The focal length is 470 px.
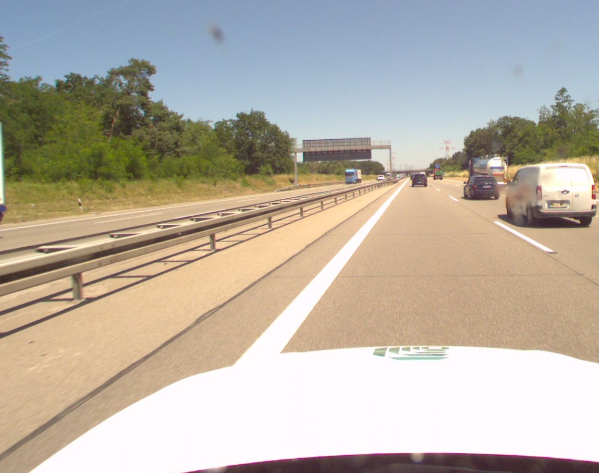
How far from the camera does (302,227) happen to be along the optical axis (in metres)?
14.4

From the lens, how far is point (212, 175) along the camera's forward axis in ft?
224

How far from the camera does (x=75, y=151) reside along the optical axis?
47.3 metres

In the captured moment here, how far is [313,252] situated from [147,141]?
57616 mm

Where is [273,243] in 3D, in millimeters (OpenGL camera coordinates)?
(-476, -130, -11354)

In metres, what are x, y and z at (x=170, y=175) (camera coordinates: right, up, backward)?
(-15.28, 7.83, -63.01)

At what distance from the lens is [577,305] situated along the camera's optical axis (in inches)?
197

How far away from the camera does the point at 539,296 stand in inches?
212

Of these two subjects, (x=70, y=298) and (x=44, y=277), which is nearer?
(x=44, y=277)

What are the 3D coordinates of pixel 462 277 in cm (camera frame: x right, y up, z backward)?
(243, -62, -665)

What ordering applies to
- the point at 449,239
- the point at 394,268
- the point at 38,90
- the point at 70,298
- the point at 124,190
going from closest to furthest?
the point at 70,298, the point at 394,268, the point at 449,239, the point at 124,190, the point at 38,90

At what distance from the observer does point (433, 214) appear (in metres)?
17.4

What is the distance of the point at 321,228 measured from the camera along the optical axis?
1403 centimetres

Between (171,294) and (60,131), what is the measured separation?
50.8m

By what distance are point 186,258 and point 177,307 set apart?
3.78 meters

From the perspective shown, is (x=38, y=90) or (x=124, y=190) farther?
(x=38, y=90)

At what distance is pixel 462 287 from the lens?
6.08 meters

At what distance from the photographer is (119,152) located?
5135 cm

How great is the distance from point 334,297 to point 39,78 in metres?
58.0

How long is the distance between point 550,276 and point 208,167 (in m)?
63.1

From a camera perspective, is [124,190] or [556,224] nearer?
[556,224]

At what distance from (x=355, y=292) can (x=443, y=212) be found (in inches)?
514

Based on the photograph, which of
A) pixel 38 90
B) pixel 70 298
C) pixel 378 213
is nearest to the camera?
pixel 70 298
